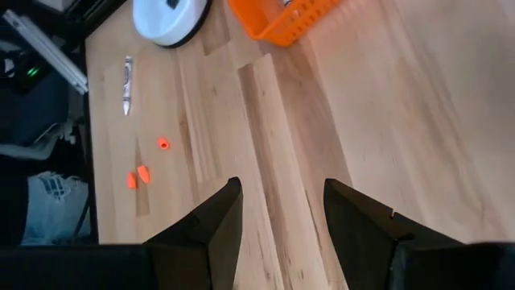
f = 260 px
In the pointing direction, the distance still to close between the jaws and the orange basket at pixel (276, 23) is 5.7 inches.
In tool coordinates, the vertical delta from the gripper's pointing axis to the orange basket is 2.9 inches up.
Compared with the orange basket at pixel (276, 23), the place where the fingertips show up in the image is lower.
